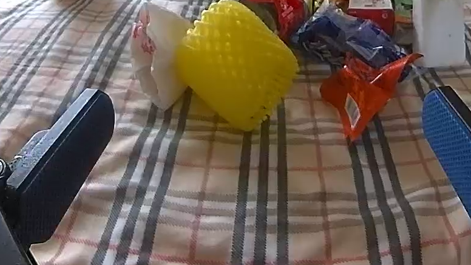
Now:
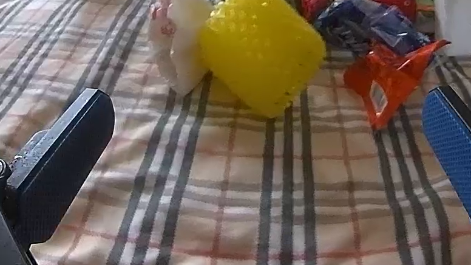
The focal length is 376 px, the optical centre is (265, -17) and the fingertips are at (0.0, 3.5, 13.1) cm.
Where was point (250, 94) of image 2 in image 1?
[226, 109]
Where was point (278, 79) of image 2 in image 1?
[253, 94]
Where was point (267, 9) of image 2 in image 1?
[240, 27]
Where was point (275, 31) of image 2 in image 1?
[248, 49]
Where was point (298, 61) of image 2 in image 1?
[273, 76]
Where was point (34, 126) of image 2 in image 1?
[22, 140]
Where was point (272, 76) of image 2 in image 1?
[247, 92]
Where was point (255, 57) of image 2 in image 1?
[230, 74]
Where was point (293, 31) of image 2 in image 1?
[265, 48]
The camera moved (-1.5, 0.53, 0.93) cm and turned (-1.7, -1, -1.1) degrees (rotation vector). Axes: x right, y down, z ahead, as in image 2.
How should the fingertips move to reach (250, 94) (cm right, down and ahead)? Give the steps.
Same point in image 1: (226, 109)
Lens distortion: too large to triangulate
Depth ≈ 25.4 cm
Right of the camera ≈ -1.1 cm
Down from the camera ≈ 7.8 cm
From the fingertips = (right, down, depth) − fingertips = (-1.1, 7.8, 25.4) − (0.0, 3.5, 13.1) = (-1.1, 4.3, 12.3) cm
Between the fingers? no
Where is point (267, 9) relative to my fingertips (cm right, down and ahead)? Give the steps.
Same point in image 1: (240, 27)
Lens distortion: small
With the camera's turn undone = (240, 27) rotated by (1.7, 1, 1.1) degrees = (246, 15)
Shift in x = 246 − 267 = -21 px
Pixels from centre = 246 − 265 = -19 px
Depth = (focal length × move right − pixels from centre × move ahead) / shift = (376 × (-1.5) − (-19) × 0.93) / (-21) = (-564 − (-17.67)) / (-21) = -546.33 / (-21) = 26.0 cm
Right of the camera = (x − centre x) × depth / focal length = (267 − 265) × 26.0 / 376 = 0.1 cm
Down from the camera = (y − centre y) × depth / focal length = (9 − (-17)) × 26.0 / 376 = 1.8 cm
From the fingertips = (right, down, depth) − fingertips = (0.1, 1.8, 26.0) − (0.0, 3.5, 13.1) = (0.1, -1.7, 12.9) cm
Between the fingers? no
